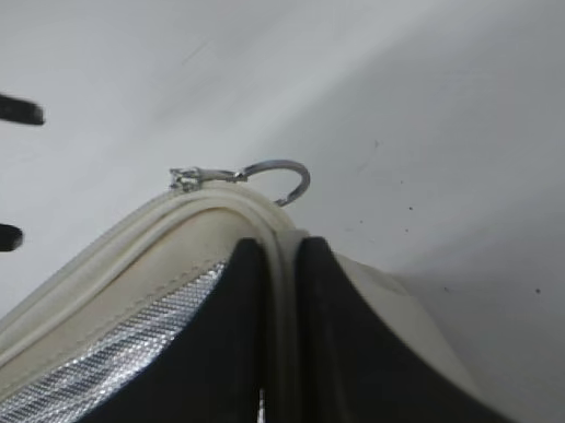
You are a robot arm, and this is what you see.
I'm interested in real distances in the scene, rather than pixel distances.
Question: Kindly provide the distance between point (494, 247) and point (406, 236).
Answer: The distance of point (494, 247) from point (406, 236) is about 1.4 in.

Question: Kindly provide the distance between point (533, 36) and point (285, 34).
Answer: The distance of point (533, 36) from point (285, 34) is about 4.9 in.

Question: Kindly provide the distance between point (479, 364) and point (456, 392).
Answer: The distance of point (479, 364) from point (456, 392) is about 5.9 in.

Question: Guess how far point (494, 247) is from the lens.
Answer: From the viewpoint of this photo, point (494, 247) is 8.3 in away.

Question: which one is more distant point (479, 364) or point (456, 392)
Answer: When point (479, 364) and point (456, 392) are compared by camera distance, the farther is point (479, 364).

